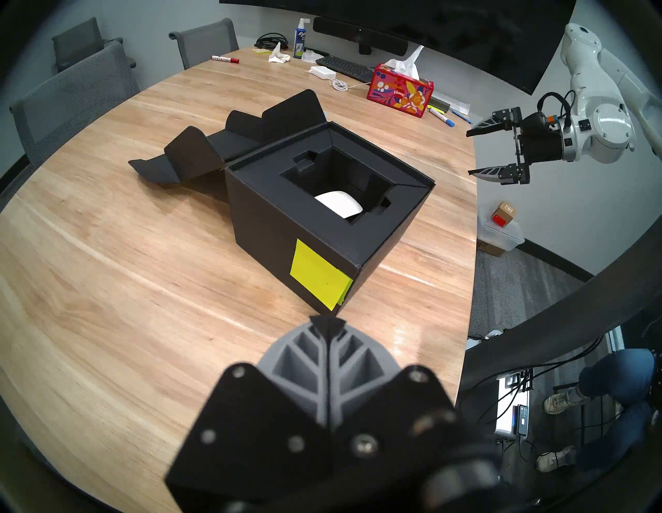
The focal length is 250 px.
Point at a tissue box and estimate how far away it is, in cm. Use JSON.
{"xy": [394, 89], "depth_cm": 87.4}
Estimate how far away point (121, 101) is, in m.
0.690
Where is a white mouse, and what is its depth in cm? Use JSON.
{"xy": [336, 200], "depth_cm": 39.7}
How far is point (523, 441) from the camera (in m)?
0.980
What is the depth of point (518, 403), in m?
0.747
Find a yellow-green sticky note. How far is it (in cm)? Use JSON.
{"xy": [327, 282], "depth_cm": 31.1}
